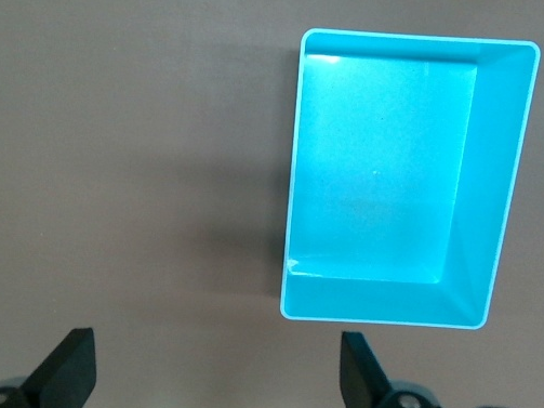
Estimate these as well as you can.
From where this photo was taken, how far away is the surface at (45, 234)?
A) 98.0 cm
B) 32.3 cm
C) 18.6 cm
D) 56.3 cm
Answer:
D) 56.3 cm
From where this photo was taken, how far away is the box seen at (505, 188)?
A) 47.7 cm
B) 101.0 cm
C) 213.6 cm
D) 22.6 cm
Answer:
A) 47.7 cm
From where this photo was taken, how far away is the surface at (357, 382)?
A) 8.0 cm
B) 12.8 cm
Answer:
B) 12.8 cm
From where this photo was taken, how far away is the surface at (469, 266)?
A) 53.7 cm
B) 26.1 cm
Answer:
A) 53.7 cm
From where this photo was taken, how far away is the surface at (151, 43)?
A) 34.1 cm
B) 22.9 cm
C) 50.7 cm
D) 15.4 cm
Answer:
C) 50.7 cm
From where this photo was taken, how far away is the surface at (230, 103)?
A) 28.5 cm
B) 98.2 cm
C) 52.9 cm
D) 15.4 cm
Answer:
C) 52.9 cm
